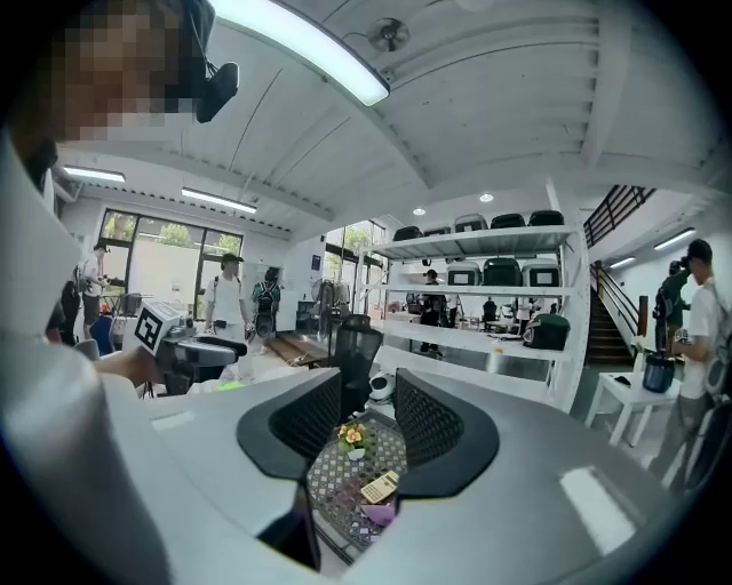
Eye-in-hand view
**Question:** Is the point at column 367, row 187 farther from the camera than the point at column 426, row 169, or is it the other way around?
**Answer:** point at column 367, row 187

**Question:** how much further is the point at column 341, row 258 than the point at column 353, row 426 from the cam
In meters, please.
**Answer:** 5.44

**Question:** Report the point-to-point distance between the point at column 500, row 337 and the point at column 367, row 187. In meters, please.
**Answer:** 2.47

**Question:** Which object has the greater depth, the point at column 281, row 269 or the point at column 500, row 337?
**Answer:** point at column 281, row 269

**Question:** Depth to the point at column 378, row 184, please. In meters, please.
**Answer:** 2.23

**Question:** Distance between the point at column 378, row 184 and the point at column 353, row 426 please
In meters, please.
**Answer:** 2.60

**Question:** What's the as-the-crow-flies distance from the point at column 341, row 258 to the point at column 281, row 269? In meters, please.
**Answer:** 2.36

